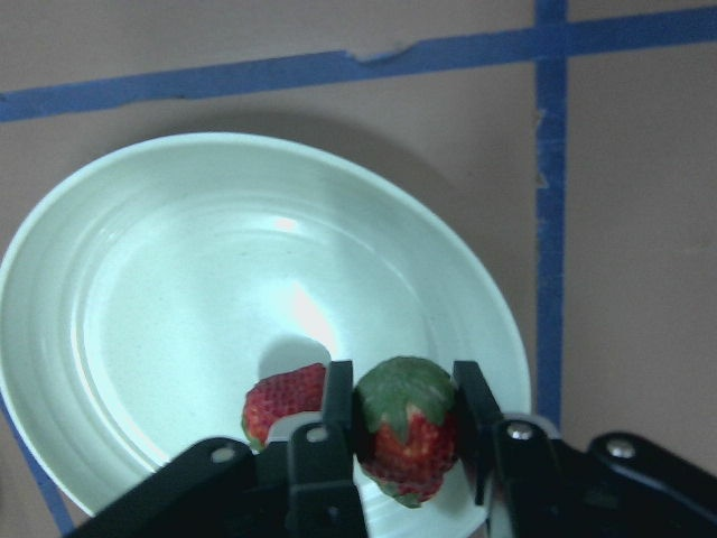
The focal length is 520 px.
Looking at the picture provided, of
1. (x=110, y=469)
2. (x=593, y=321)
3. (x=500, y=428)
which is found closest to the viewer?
(x=500, y=428)

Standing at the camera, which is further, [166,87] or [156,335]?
[156,335]

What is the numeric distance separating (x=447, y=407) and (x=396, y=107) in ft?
0.321

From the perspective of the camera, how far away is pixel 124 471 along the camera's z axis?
23.8cm

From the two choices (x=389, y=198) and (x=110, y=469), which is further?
(x=110, y=469)

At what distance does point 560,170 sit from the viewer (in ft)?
0.579

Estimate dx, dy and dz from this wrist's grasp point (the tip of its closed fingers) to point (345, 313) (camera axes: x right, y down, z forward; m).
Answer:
(-0.020, -0.021, 0.037)

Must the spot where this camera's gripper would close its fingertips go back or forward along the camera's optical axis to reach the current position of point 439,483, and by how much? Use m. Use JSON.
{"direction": "back", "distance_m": 0.027}

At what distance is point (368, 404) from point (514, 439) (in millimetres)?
38

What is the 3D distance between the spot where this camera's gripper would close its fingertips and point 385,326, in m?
0.040

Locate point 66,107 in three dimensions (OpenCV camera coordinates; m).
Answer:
(-0.105, -0.056, 0.182)

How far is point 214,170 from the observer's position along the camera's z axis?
0.173 meters

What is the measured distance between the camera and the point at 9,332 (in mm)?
210

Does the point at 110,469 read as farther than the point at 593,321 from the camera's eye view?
Yes

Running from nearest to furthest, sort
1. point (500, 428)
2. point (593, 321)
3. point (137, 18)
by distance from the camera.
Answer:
point (500, 428)
point (137, 18)
point (593, 321)

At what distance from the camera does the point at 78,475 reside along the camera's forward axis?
236mm

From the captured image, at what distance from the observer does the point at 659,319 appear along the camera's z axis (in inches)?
7.66

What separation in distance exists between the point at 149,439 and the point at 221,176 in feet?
0.427

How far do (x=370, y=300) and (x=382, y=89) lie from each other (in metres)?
0.074

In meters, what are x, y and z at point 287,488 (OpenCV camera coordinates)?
(-0.015, 0.040, 0.095)

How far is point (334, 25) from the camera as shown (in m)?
0.165

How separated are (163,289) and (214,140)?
0.226ft

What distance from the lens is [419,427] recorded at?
0.412 feet

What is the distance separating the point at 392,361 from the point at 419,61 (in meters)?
0.095

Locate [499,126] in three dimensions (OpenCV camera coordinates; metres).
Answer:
(0.043, -0.046, 0.172)

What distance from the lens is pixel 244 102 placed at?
0.177m

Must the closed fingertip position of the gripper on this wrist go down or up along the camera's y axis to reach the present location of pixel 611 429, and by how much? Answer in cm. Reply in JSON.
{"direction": "down", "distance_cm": 2.9}
